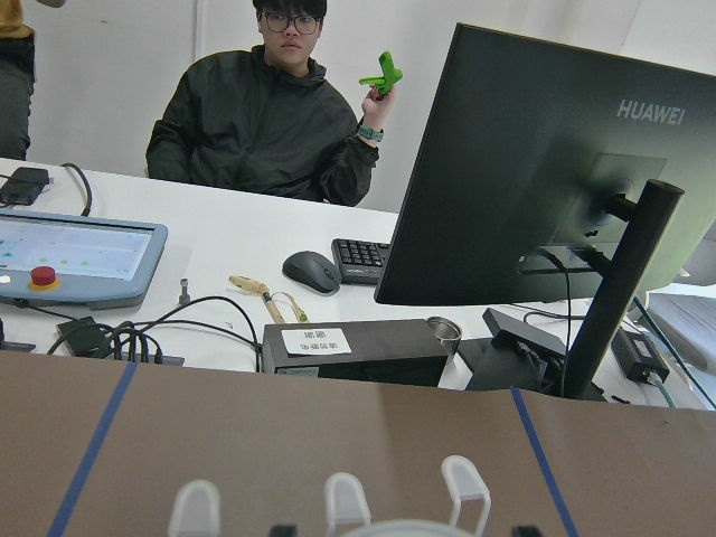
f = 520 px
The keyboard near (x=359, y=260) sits 94 centimeters from the camera.
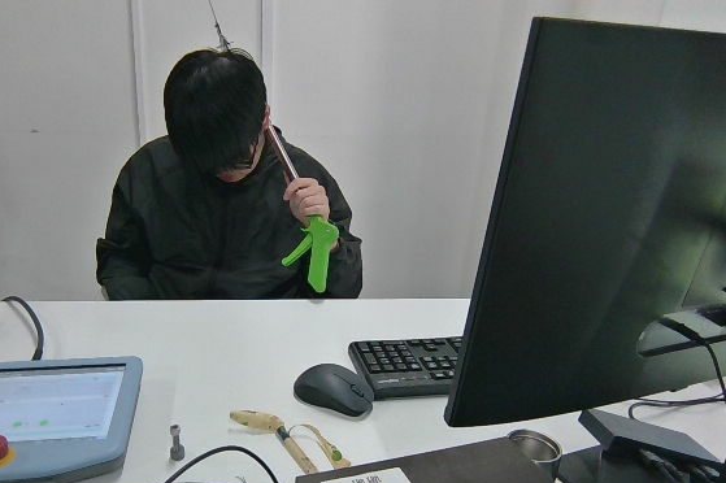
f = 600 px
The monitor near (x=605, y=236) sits 45 centimeters from the camera.
